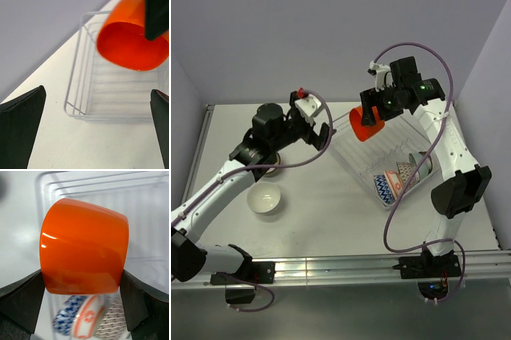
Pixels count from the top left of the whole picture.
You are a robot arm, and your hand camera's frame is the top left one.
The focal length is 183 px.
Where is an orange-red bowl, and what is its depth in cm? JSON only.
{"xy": [132, 35], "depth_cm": 31.7}
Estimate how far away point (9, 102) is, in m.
0.11
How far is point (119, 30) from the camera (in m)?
0.31
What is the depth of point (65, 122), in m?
0.49
